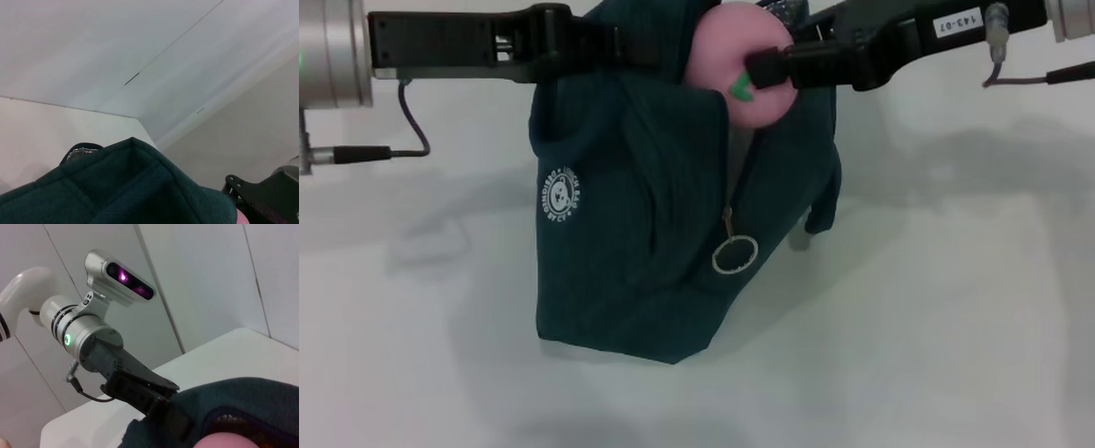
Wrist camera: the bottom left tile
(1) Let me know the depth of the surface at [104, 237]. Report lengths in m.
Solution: 1.239
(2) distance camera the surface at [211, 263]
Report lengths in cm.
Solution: 72.9
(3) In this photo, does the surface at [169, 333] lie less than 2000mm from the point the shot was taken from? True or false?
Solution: true
